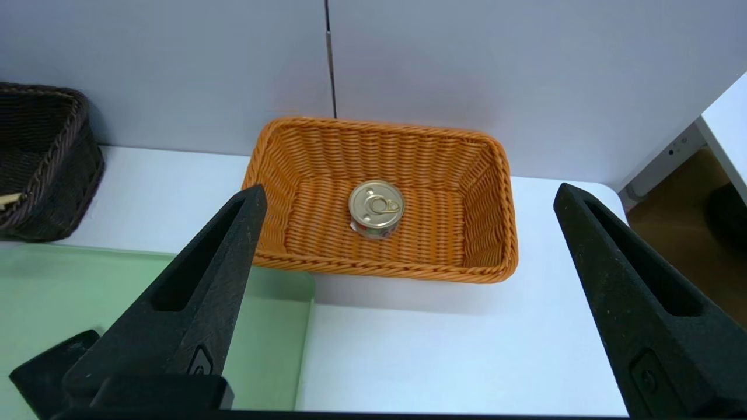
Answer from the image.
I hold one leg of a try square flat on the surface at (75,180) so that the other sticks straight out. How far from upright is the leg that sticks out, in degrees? 74
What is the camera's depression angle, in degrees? 58
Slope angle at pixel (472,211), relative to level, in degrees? 70
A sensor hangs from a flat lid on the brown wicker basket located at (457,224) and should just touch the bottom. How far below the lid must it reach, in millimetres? 79
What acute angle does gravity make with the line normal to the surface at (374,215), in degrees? 3
